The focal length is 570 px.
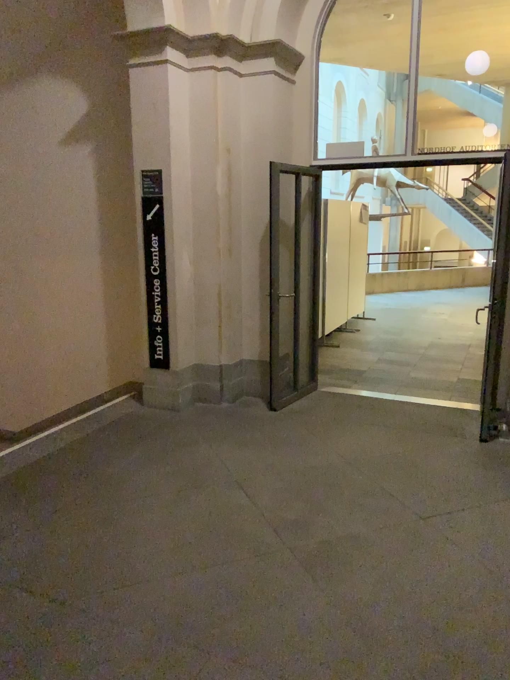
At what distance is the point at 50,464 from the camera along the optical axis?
392cm

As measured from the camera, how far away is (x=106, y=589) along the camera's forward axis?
8.52 ft

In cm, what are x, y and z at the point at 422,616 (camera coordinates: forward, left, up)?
(243, -71, -120)

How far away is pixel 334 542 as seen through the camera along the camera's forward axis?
2986 millimetres

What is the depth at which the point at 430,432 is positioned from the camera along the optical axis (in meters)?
4.45

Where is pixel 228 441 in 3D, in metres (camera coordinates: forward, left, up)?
(4.34, 0.21, -0.79)

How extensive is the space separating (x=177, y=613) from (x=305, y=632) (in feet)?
1.81

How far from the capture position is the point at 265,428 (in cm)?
461

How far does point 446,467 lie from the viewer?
3850 mm

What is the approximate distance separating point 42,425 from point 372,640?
3.31 meters

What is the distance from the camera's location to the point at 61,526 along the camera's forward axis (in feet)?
10.3

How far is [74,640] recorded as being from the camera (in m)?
2.30

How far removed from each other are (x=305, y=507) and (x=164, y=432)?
1.57 m

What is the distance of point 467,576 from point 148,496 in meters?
1.84

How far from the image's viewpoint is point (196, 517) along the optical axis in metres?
3.23

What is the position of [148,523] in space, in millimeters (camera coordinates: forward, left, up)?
(3164, 600, -1035)

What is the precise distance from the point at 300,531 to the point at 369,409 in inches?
82.0
